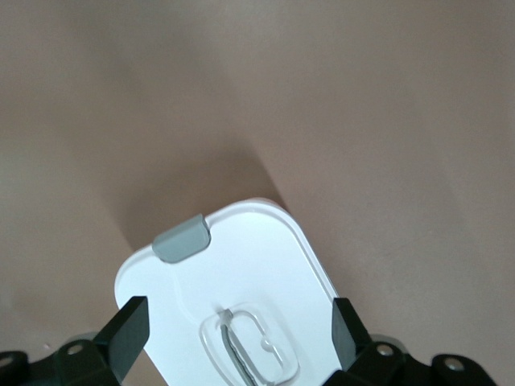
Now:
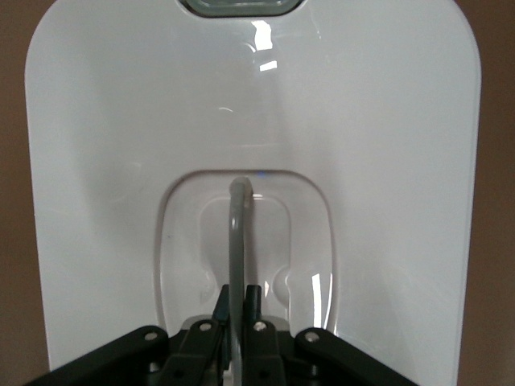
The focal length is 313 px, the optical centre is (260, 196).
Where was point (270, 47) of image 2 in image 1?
out of view
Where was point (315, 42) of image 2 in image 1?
out of view
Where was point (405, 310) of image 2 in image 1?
out of view
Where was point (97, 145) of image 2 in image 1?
out of view
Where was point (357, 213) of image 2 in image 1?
out of view
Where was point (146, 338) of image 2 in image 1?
on the gripper
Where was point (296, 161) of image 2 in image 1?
out of view
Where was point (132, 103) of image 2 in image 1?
out of view
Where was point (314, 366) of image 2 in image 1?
on the gripper
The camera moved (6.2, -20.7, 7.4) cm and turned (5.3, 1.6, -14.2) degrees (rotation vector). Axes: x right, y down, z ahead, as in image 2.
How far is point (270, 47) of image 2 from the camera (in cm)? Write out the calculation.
Match in image 1: out of view, so can't triangulate
Depth by eye ≈ 15.5 cm
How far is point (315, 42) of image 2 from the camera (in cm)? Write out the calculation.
Match in image 1: out of view, so can't triangulate
Depth by eye ≈ 15.7 cm
